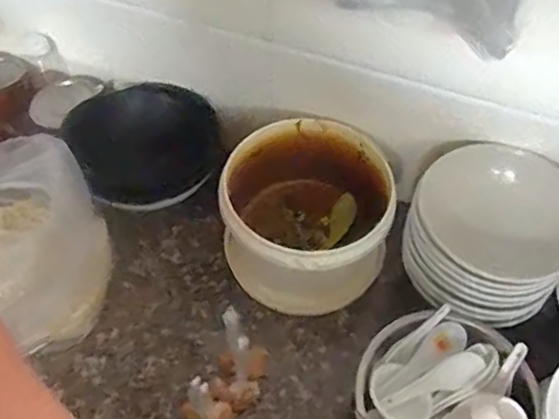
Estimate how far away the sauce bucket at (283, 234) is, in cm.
77.8
